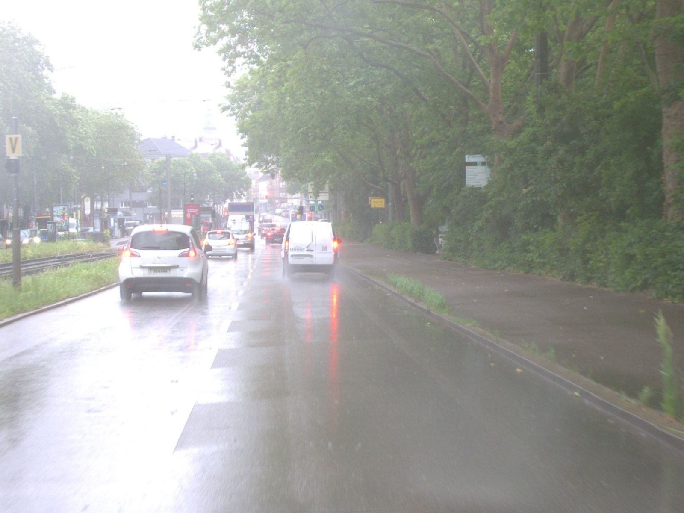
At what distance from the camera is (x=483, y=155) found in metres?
52.9

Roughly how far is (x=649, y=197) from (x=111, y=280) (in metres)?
14.0

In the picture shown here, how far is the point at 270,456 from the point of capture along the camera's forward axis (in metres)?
10.00

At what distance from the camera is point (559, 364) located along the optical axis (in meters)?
15.8

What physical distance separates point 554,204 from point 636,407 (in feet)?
90.9

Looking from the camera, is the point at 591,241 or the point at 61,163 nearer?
the point at 61,163

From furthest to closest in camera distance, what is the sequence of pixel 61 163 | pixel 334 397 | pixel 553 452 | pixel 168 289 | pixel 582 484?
pixel 168 289 → pixel 61 163 → pixel 334 397 → pixel 553 452 → pixel 582 484

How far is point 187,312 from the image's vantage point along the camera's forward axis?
30.9m

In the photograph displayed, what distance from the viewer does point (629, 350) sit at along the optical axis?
1689 cm

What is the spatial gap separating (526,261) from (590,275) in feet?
22.1

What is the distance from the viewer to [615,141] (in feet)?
111

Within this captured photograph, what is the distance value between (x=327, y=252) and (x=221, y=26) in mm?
8643

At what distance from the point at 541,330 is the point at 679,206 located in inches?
328

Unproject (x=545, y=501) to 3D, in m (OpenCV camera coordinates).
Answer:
(1.16, 1.39, 8.40)

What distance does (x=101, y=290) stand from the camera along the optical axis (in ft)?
111

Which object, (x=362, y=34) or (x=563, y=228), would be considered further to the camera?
(x=362, y=34)

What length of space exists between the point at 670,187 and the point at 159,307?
10.8m

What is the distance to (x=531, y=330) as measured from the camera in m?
20.6

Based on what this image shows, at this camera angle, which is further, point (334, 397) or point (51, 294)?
point (51, 294)

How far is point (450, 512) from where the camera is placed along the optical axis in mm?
7884

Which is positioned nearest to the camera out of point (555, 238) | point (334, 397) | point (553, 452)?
point (553, 452)

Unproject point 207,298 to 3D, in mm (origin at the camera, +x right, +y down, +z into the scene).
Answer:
(-2829, 870, 30756)

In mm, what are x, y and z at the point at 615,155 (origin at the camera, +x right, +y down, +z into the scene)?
(6151, -2256, 32964)
